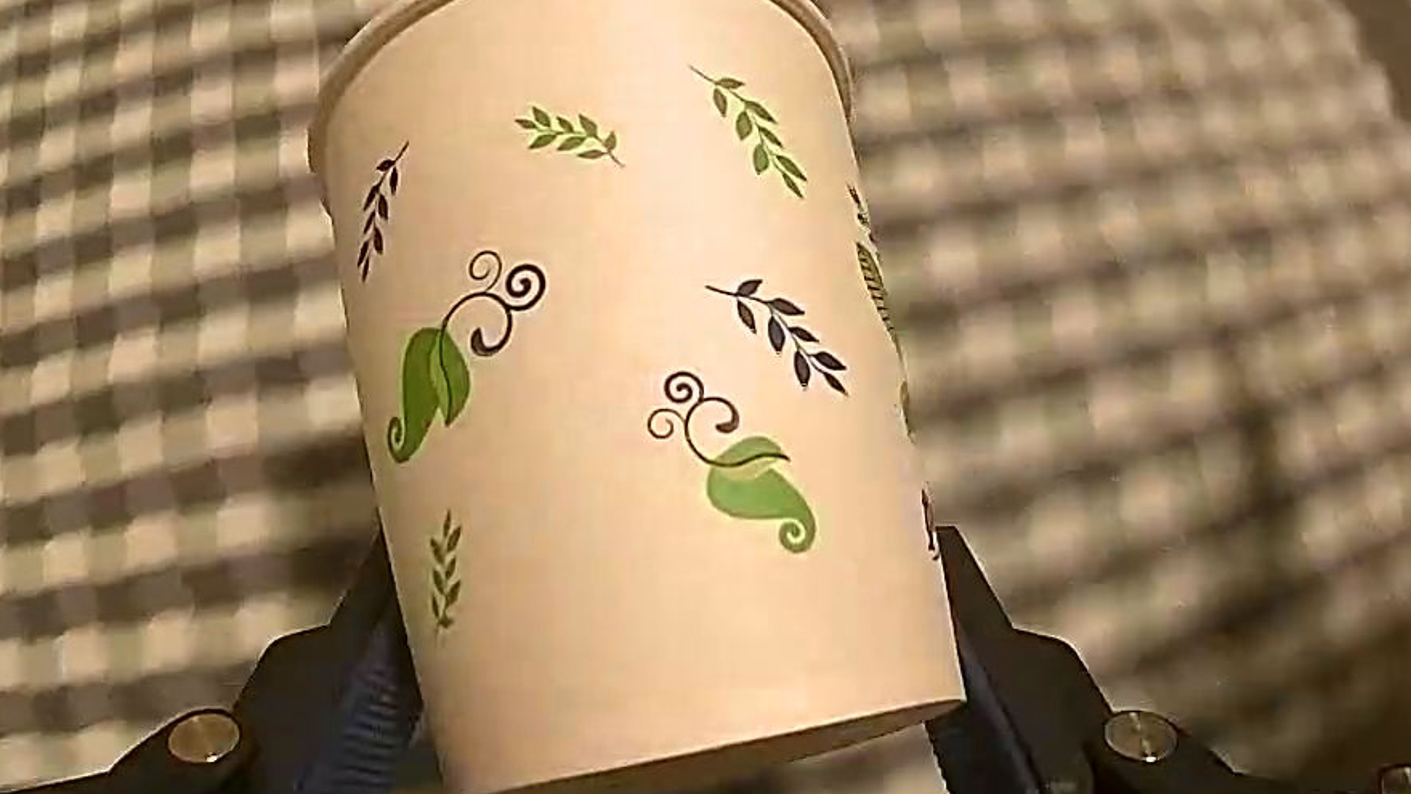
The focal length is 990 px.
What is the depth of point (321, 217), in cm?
18.8
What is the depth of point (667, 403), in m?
0.083
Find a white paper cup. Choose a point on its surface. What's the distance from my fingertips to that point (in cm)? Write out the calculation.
Where the fingertips would meet: pixel (667, 554), depth ~ 13.1 cm
White paper cup: pixel (584, 157), depth ~ 9.1 cm
Ahead = object depth - fingertip depth = 9.1 - 13.1 = -4.0 cm
Right of the fingertips ~ -0.8 cm
Down from the fingertips ~ -4.8 cm
Straight-line distance = sqrt(ahead**2 + right**2 + down**2) = sqrt((-4.0)**2 + (-0.8)**2 + (-4.8)**2) = 6.3 cm
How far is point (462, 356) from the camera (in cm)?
8.8
